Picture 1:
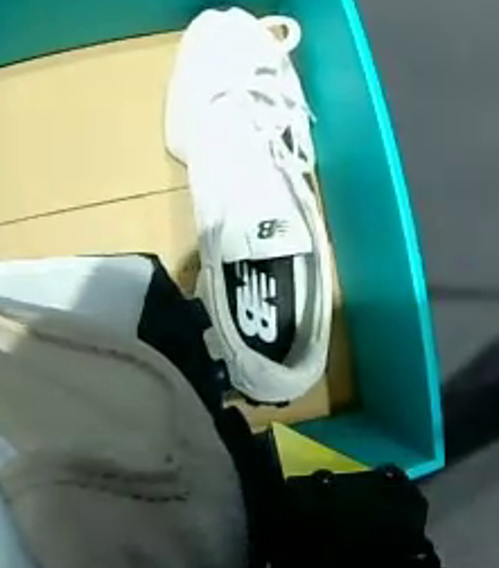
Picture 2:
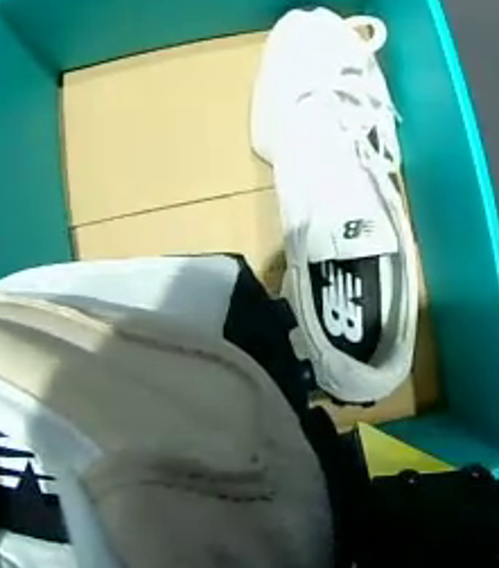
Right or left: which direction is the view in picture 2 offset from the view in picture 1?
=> Left
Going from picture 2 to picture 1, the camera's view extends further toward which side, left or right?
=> Right
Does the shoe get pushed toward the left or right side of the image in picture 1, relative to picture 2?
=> Left
